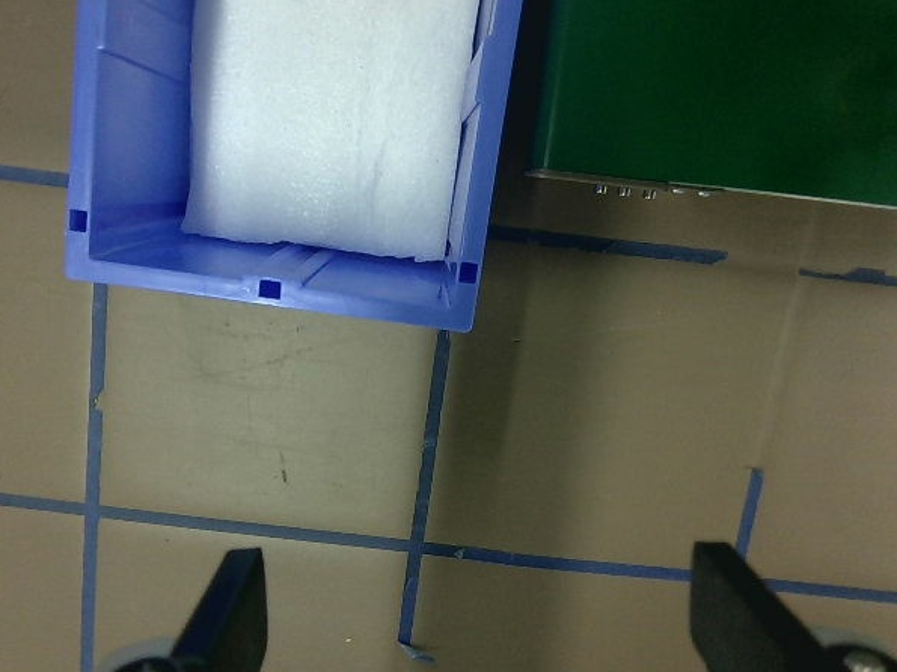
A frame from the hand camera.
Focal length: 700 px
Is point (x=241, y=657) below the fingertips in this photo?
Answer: Yes.
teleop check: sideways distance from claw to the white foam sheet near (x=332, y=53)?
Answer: Left by 64 mm.
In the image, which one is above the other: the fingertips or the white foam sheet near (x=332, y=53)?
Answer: The white foam sheet near (x=332, y=53).
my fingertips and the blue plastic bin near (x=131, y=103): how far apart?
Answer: 302 mm.
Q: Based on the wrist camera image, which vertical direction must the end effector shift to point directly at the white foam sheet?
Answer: Up.
